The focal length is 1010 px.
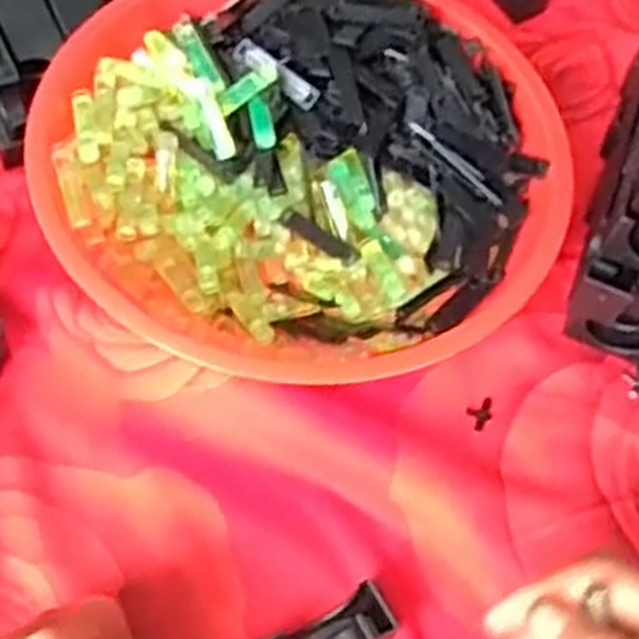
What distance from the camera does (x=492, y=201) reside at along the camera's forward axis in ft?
1.62

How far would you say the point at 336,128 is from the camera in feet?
1.65

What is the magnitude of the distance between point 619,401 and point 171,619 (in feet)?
0.80

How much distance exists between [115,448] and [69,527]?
4.3 centimetres

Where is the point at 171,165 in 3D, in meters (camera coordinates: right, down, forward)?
(-0.074, -0.077, 0.509)

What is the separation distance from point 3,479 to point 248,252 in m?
0.16

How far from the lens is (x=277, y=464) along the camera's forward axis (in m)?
0.47

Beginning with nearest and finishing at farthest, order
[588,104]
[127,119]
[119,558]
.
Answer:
[119,558], [127,119], [588,104]

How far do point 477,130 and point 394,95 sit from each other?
46 mm

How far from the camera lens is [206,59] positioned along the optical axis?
1.675ft

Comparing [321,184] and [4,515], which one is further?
[321,184]

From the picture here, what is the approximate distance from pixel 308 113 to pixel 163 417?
0.543 feet

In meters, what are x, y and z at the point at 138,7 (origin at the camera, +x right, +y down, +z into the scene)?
(-0.095, -0.163, 0.532)

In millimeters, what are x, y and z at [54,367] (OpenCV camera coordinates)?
(-130, 23, 492)

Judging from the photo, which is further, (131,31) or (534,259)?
(131,31)

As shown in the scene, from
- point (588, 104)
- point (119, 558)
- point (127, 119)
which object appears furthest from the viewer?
point (588, 104)

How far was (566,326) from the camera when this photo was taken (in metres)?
0.53

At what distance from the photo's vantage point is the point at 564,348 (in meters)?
0.52

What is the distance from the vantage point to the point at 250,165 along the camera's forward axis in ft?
1.68

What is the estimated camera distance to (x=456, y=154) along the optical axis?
19.72 inches

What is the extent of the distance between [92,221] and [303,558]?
0.602 feet

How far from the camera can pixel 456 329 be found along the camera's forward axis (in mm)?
463

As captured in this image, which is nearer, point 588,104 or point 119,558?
point 119,558
